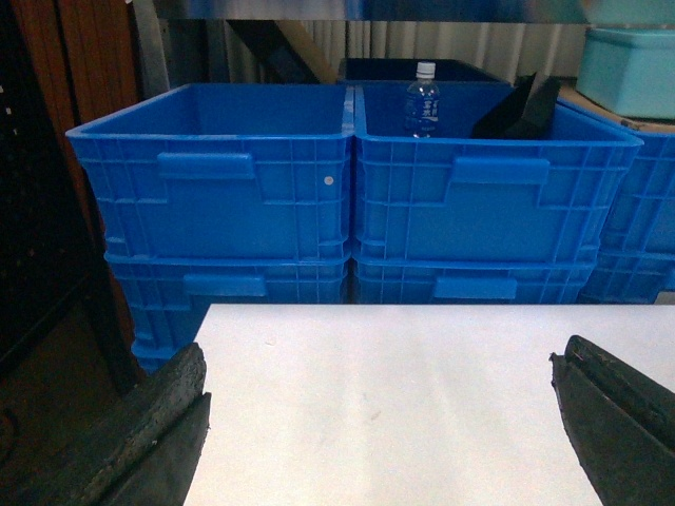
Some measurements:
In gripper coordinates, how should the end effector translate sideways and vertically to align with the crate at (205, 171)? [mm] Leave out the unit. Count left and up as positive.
(+160, -78)

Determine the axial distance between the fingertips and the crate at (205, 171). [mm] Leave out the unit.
370

